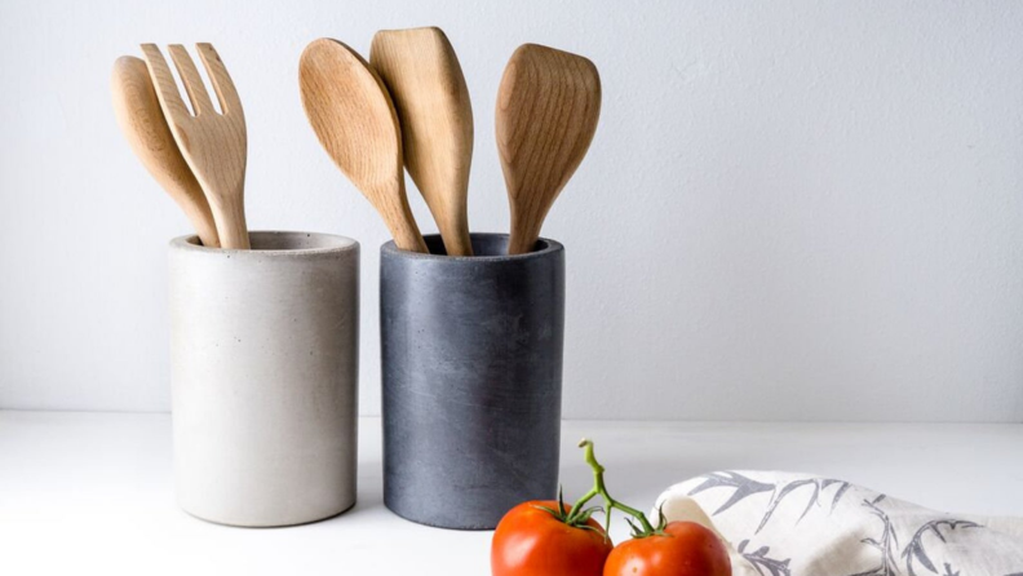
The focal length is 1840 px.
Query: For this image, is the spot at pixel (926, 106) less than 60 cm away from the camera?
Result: no
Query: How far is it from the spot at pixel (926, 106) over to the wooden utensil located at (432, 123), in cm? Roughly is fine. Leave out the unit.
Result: 40
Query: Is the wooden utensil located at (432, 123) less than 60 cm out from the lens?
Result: no
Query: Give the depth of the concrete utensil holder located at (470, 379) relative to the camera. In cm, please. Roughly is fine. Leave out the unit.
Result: 106
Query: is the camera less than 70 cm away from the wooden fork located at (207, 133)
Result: no
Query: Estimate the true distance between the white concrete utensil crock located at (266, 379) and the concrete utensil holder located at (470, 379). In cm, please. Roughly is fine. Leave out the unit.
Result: 12
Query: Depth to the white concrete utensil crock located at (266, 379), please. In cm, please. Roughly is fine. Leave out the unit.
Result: 106
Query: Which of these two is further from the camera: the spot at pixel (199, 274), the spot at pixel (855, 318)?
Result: spot at pixel (855, 318)
